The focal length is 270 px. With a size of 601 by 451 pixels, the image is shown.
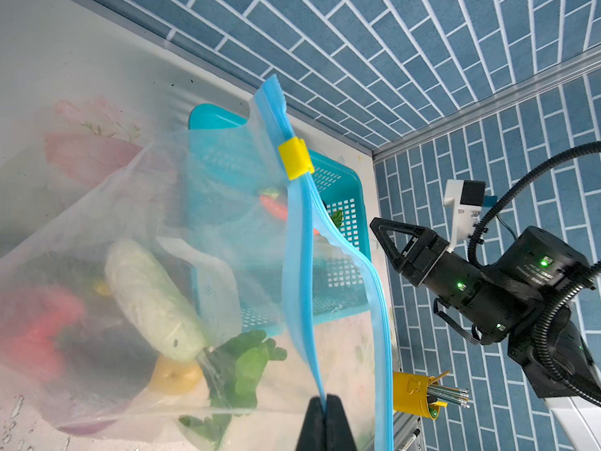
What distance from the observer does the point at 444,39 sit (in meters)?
0.498

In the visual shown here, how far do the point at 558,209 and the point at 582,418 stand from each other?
516mm

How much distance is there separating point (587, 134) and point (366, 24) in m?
0.546

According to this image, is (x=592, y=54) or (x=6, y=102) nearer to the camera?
(x=6, y=102)

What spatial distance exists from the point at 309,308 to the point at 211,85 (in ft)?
1.616

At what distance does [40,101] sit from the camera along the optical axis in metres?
0.328

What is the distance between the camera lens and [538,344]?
0.244 metres

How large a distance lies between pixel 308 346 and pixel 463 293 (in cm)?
28.7

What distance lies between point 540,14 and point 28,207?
2.557ft

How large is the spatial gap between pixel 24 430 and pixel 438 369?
0.859 meters

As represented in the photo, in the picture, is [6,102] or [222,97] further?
[222,97]

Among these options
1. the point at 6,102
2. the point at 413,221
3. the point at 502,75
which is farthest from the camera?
the point at 413,221

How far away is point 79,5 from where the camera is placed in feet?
1.252

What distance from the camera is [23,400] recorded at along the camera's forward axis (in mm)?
259

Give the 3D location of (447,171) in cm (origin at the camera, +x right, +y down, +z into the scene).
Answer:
(43.1, -14.4, 76.3)

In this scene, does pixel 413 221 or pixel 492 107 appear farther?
pixel 413 221

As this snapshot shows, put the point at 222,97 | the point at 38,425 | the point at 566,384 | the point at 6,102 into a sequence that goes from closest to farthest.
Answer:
the point at 566,384
the point at 38,425
the point at 6,102
the point at 222,97

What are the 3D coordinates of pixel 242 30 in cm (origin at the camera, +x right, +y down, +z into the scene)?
(-8.7, -28.0, 45.9)

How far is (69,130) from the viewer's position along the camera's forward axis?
33.8cm

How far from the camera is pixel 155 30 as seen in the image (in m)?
0.453

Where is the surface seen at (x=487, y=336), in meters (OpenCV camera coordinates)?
(0.216, 0.119, 0.281)

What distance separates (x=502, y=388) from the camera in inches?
24.62

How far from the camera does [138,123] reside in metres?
0.392
